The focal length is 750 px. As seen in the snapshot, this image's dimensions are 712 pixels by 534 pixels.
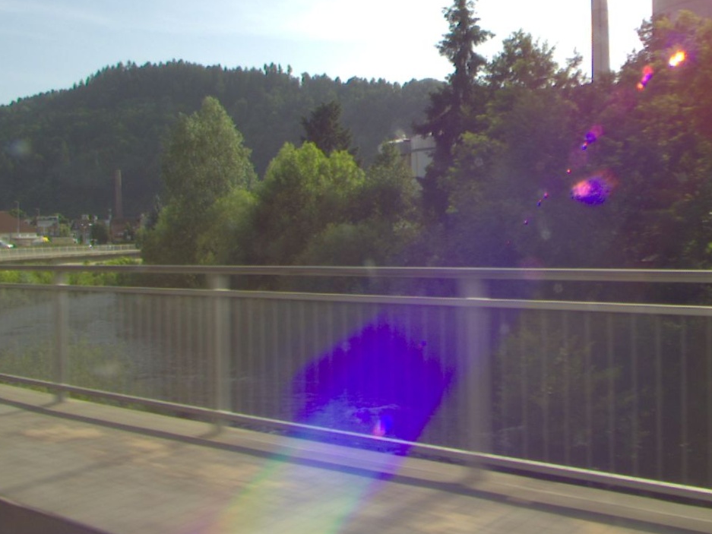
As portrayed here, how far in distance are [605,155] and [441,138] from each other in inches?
885

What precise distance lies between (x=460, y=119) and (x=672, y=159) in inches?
914

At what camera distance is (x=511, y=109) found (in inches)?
1125

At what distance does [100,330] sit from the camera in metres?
6.84

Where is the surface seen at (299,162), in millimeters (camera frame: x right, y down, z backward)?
(-2989, -5619, -42968)

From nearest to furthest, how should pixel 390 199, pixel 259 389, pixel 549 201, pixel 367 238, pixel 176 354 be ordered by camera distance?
1. pixel 259 389
2. pixel 176 354
3. pixel 549 201
4. pixel 367 238
5. pixel 390 199

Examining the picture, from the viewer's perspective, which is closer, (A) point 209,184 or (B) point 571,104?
(B) point 571,104

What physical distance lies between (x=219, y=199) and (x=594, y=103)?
30.6 m

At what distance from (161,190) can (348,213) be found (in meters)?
18.6

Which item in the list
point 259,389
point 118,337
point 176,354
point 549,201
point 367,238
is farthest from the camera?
point 367,238

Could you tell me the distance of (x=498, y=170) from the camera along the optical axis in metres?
26.2

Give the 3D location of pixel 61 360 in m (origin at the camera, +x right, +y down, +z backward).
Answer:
(-2.62, 0.81, -7.34)

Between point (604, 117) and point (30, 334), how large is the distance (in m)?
24.4

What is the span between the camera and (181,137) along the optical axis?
55235 millimetres

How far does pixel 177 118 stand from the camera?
55171 millimetres

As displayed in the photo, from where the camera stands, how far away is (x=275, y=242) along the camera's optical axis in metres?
45.7

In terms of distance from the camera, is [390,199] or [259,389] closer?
[259,389]

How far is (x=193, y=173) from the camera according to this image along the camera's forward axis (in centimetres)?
5582

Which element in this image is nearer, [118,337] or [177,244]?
[118,337]

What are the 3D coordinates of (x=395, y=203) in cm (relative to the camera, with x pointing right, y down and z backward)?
(220, -329, -4041)

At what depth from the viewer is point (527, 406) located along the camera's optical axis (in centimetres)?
2062

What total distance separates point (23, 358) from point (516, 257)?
21.9 m

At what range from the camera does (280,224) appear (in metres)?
41.3
